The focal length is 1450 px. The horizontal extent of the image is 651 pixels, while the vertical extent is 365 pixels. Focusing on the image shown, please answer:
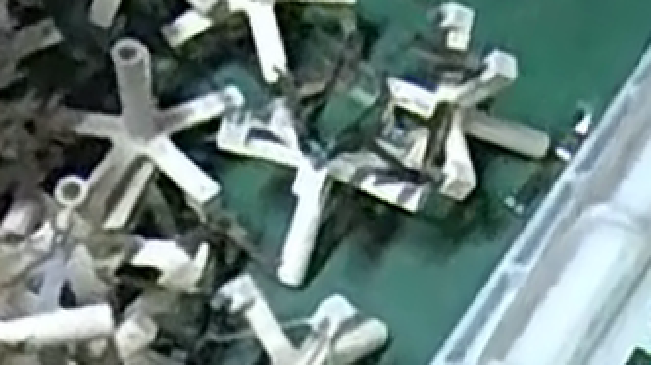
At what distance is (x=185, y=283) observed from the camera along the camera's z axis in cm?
71.7

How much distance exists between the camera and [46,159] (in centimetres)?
76.8

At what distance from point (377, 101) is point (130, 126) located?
0.483ft

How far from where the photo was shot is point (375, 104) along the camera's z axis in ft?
2.651

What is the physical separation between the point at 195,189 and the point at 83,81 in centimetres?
14.8

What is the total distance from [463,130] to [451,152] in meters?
0.018

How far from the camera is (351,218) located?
78.2 centimetres

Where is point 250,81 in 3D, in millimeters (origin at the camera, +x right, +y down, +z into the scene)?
(-43, -58, 836)

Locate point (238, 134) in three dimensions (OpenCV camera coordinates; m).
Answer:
(-0.045, -0.025, 0.746)

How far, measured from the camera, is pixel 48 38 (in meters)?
0.768

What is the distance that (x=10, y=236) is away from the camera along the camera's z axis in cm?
65.7

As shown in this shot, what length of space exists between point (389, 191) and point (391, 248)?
0.064 m

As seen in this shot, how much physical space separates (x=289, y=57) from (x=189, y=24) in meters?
0.060

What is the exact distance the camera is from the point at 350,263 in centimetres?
79.1

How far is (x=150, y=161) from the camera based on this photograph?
2.468 feet

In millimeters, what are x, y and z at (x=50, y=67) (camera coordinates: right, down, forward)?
(-164, -68, 863)

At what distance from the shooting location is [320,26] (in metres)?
0.828
